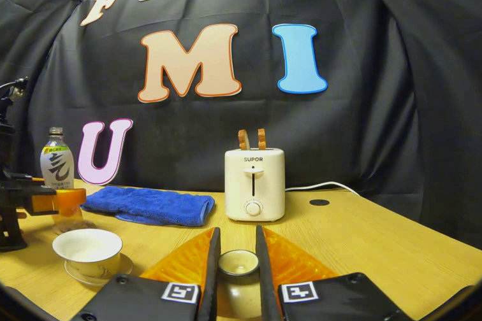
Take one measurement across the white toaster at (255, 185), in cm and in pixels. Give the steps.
Real size ≈ 12.7 cm
Edges: (225, 185), (284, 185)
Size in the image = 284 - 225 = 59 px
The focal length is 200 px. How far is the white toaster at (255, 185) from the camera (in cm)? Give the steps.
Distance = focal length * real size / size in the image = 200 * 12.7 / 59 = 43.1 cm
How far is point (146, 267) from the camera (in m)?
0.22
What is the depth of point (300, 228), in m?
0.37
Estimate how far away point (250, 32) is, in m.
0.67
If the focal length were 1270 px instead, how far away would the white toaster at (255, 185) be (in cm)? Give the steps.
Distance = focal length * real size / size in the image = 1270 * 12.7 / 59 = 273.4 cm
